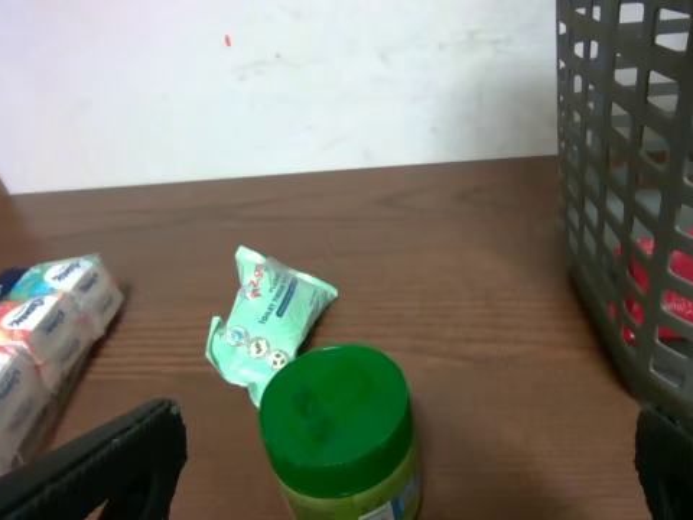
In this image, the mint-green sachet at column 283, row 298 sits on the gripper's left.
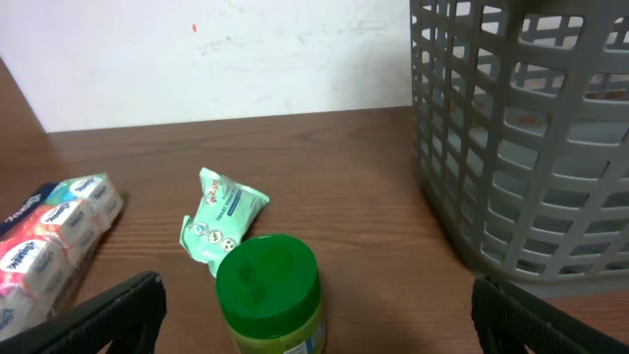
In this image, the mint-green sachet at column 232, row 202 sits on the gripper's left.
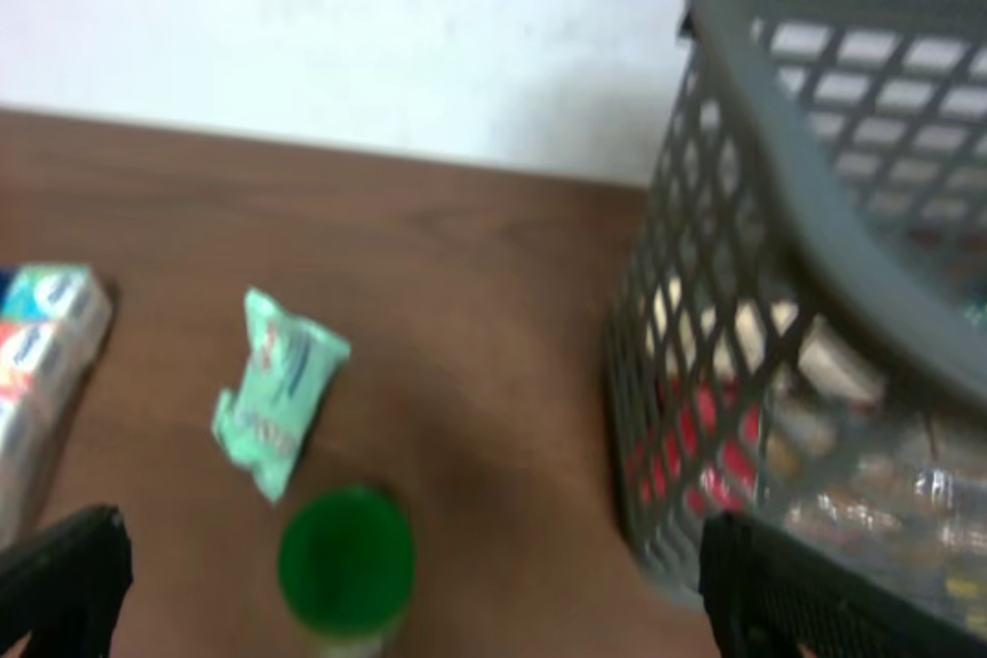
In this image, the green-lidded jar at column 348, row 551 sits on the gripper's left.
